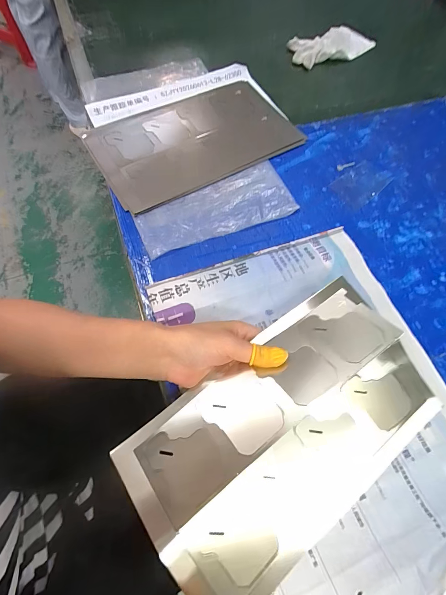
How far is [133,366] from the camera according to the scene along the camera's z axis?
0.286 meters

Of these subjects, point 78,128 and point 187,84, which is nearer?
point 187,84

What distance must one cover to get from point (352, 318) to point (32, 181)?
159.6 cm

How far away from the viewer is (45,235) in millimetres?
1281

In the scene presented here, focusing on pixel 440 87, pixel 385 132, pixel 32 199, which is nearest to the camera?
pixel 385 132

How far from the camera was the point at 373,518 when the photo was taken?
0.276 meters

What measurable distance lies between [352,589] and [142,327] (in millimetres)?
285

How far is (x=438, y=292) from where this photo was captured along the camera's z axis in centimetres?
38.0

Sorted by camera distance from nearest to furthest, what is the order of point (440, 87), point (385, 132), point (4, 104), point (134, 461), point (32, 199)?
point (134, 461), point (385, 132), point (440, 87), point (32, 199), point (4, 104)

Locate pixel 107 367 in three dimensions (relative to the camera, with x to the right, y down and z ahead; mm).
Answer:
(-114, 69, 293)

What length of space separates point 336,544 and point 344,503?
33 mm

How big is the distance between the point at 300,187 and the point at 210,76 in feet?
0.921

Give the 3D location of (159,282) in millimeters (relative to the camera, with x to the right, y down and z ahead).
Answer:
(-78, -19, 363)

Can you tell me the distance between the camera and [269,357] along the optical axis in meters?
0.277

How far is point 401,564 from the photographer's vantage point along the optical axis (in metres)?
0.255

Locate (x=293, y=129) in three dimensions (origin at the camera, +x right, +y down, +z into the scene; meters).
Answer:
(0.117, -0.277, 0.491)

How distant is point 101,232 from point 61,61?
0.733m

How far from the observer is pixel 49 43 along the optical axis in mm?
1225

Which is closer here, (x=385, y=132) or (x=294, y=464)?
(x=294, y=464)

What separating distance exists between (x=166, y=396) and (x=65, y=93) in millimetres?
1632

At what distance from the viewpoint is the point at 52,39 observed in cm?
120.0

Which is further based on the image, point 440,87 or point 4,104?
point 4,104

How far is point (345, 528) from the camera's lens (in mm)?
275
